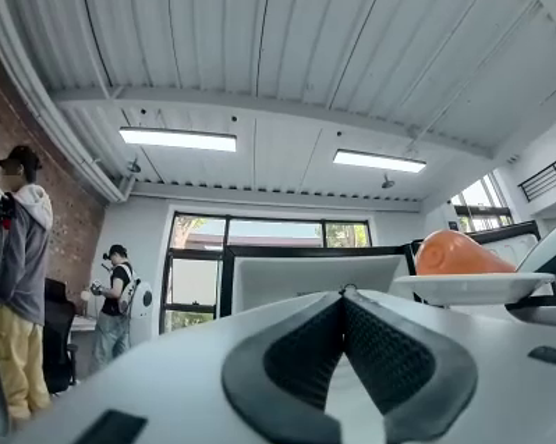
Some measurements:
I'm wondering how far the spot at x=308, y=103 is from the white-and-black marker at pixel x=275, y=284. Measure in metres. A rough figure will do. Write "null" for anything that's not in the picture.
null

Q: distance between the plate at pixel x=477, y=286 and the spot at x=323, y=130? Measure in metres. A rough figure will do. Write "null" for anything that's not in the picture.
2.4

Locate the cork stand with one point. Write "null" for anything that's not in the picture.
null

